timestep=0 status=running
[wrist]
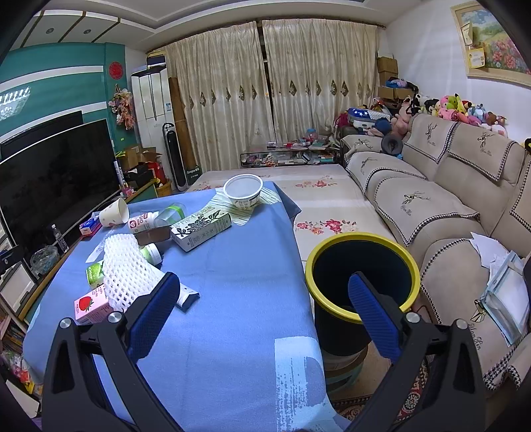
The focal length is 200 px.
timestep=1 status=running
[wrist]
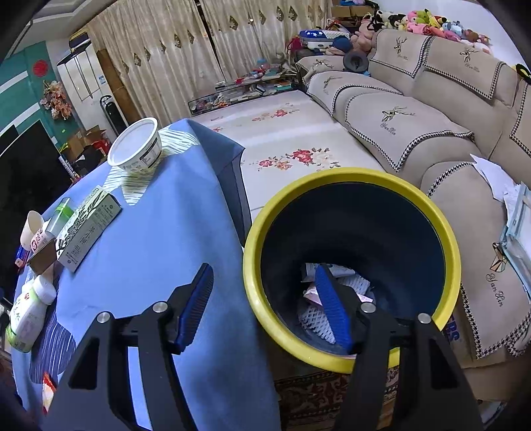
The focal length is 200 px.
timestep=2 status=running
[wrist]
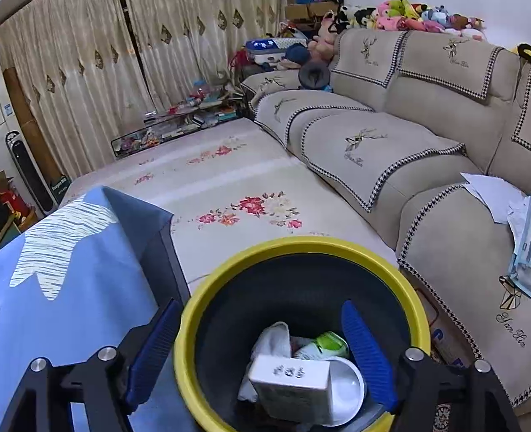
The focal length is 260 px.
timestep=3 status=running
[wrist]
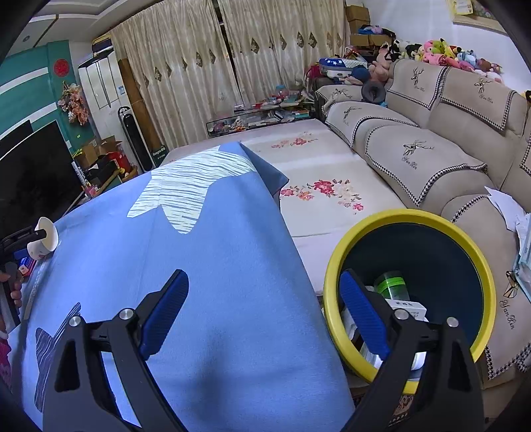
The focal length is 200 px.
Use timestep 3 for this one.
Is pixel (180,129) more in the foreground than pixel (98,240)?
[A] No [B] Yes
A
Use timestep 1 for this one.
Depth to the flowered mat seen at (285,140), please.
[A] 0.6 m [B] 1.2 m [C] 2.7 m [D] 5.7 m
B
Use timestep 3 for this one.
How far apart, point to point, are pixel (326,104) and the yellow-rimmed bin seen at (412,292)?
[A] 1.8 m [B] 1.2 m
A
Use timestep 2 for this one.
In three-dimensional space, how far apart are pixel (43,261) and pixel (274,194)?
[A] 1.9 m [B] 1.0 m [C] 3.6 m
B
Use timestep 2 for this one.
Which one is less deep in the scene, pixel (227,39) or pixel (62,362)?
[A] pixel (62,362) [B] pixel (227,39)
A
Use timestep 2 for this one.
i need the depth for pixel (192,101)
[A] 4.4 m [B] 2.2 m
B
